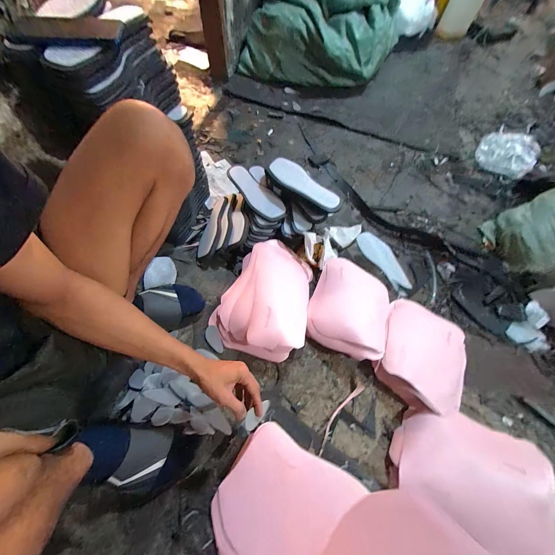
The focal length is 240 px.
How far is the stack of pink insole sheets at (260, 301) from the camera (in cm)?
61.5
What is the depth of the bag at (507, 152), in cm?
101.3
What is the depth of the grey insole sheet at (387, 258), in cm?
78.7
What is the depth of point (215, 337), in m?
0.56
